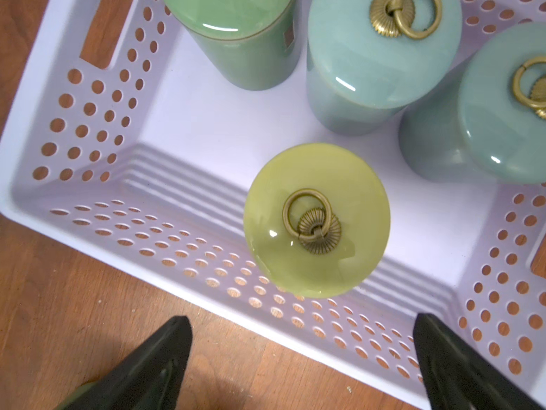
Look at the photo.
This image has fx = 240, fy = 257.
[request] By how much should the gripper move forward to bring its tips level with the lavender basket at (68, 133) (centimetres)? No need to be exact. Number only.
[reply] 9
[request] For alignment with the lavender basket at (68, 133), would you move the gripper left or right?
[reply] left
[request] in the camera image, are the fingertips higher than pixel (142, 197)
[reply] no
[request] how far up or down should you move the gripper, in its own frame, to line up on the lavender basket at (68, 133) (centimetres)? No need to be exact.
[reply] 5 up
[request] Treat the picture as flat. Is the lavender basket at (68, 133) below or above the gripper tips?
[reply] above
